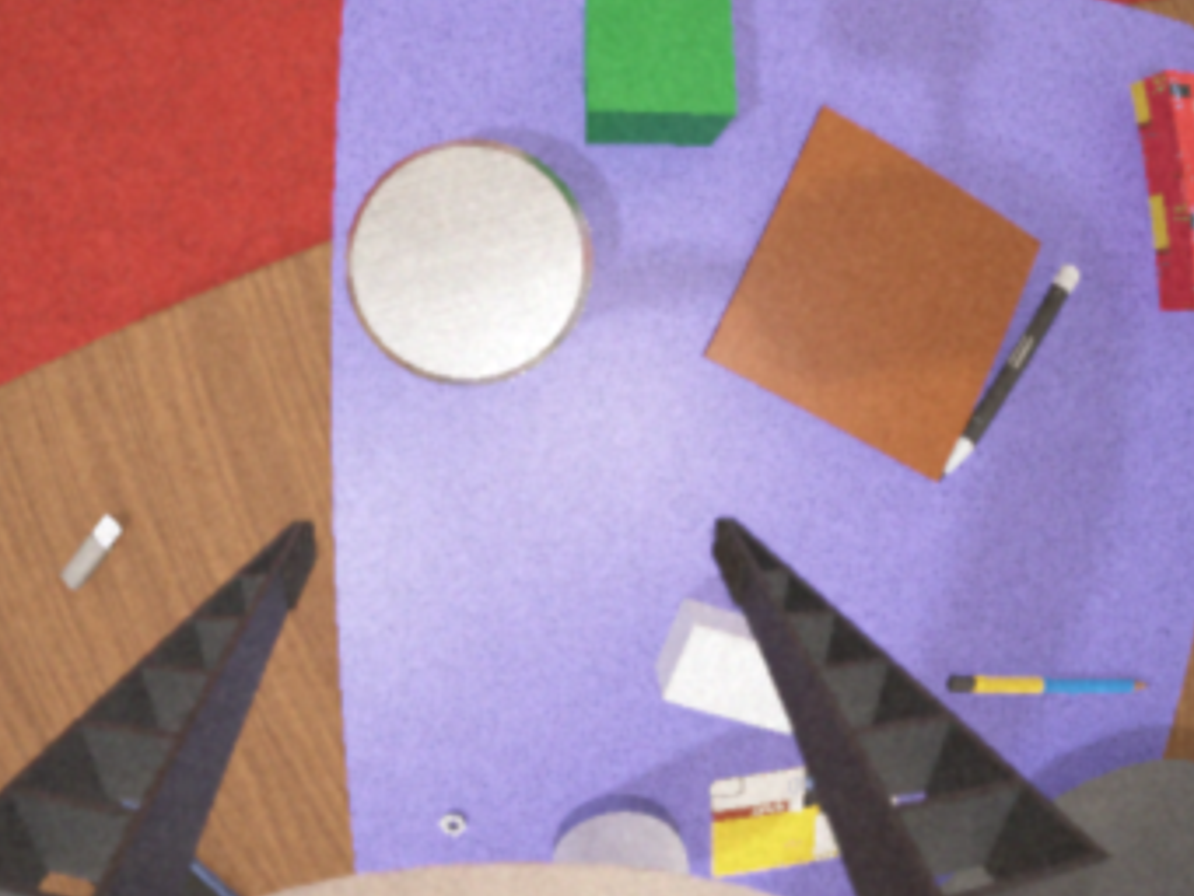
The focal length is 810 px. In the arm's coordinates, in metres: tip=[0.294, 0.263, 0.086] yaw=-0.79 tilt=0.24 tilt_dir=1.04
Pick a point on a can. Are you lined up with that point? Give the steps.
Can: at (467, 264)
Where the gripper would land: (538, 441)
Gap right in the image: about -0.022 m
Gap up in the image: about 0.064 m
Image right, in the arm's axes = (cos(yaw), sin(yaw)) = (cos(-0.79), sin(-0.79)) = (0.704, -0.710)
Image up, in the arm's axes = (-sin(yaw), cos(yaw)) = (0.710, 0.704)
Move = gap right * image right + gap up * image up = -0.022 * (0.704, -0.710) + 0.064 * (0.710, 0.704) = (0.030, 0.061) m
Target = tip + move = (0.294, 0.263) + (0.030, 0.061) = (0.324, 0.324) m
Distance to move = sqrt(0.030^2 + 0.061^2) = 0.068 m
Lined up (within 0.02 m)? 0.068 >= 0.02, so no
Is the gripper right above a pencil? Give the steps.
Pencil: at (1038, 684)
Where the gripper would land: (538, 441)
Gap right in the image: about 0.223 m
Gap up in the image: about -0.114 m
Image right, in the arm's axes = (cos(yaw), sin(yaw)) = (cos(-0.79), sin(-0.79)) = (0.704, -0.710)
Image up, in the arm's axes = (-sin(yaw), cos(yaw)) = (0.710, 0.704)
Move = gap right * image right + gap up * image up = 0.223 * (0.704, -0.710) + (-0.114) * (0.710, 0.704) = (0.076, -0.239) m
Target = tip + move = (0.294, 0.263) + (0.076, -0.239) = (0.370, 0.024) m
Distance to move = sqrt(0.076^2 + (-0.239)^2) = 0.251 m
Lined up (within 0.02 m)? 0.251 >= 0.02, so no
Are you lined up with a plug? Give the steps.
Plug: at (92, 551)
Where the gripper would land: (538, 441)
Gap right in the image: about -0.189 m
Gap up in the image: about -0.049 m
Image right, in the arm's axes = (cos(yaw), sin(yaw)) = (cos(-0.79), sin(-0.79)) = (0.704, -0.710)
Image up, in the arm's axes = (-sin(yaw), cos(yaw)) = (0.710, 0.704)
Move = gap right * image right + gap up * image up = -0.189 * (0.704, -0.710) + (-0.049) * (0.710, 0.704) = (-0.168, 0.100) m
Target = tip + move = (0.294, 0.263) + (-0.168, 0.100) = (0.126, 0.363) m
Distance to move = sqrt((-0.168)^2 + 0.100^2) = 0.196 m
Lined up (within 0.02 m)? 0.196 >= 0.02, so no
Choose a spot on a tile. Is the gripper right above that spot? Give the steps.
Tile: at (877, 295)
Where the gripper would land: (538, 441)
Gap right in the image: about 0.129 m
Gap up in the image: about 0.054 m
Image right, in the arm's axes = (cos(yaw), sin(yaw)) = (cos(-0.79), sin(-0.79)) = (0.704, -0.710)
Image up, in the arm's axes = (-sin(yaw), cos(yaw)) = (0.710, 0.704)
Move = gap right * image right + gap up * image up = 0.129 * (0.704, -0.710) + 0.054 * (0.710, 0.704) = (0.129, -0.054) m
Target = tip + move = (0.294, 0.263) + (0.129, -0.054) = (0.423, 0.209) m
Distance to move = sqrt(0.129^2 + (-0.054)^2) = 0.140 m
Lined up (within 0.02 m)? 0.140 >= 0.02, so no
